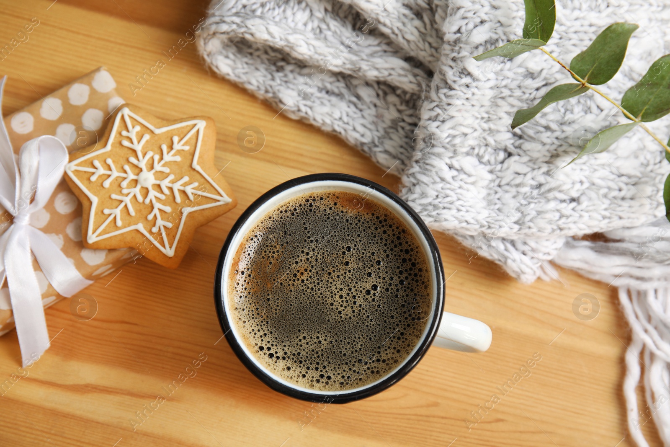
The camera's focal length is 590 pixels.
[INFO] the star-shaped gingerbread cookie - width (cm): 6.2
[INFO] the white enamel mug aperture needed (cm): 8.4
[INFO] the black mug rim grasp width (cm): 8.4
